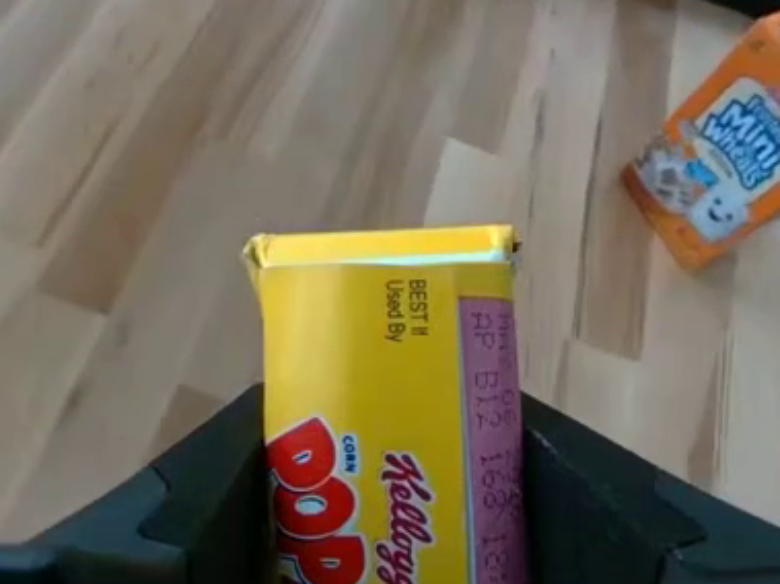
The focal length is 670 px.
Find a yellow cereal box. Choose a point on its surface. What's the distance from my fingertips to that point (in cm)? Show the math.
Where the fingertips would meet: pixel (391, 416), depth ≈ 11.0 cm
Yellow cereal box: pixel (387, 303), depth ≈ 8.1 cm
Ahead = object depth - fingertip depth = 8.1 - 11.0 = -2.9 cm
Right of the fingertips ≈ -0.3 cm
Down from the fingertips ≈ -1.9 cm
Straight-line distance = sqrt(ahead^2 + right^2 + down^2) = sqrt((-2.9)^2 + (-0.3)^2 + (-1.9)^2) = 3.5 cm
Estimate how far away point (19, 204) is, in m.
0.338
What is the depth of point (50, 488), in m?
0.285
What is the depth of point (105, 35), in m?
0.391
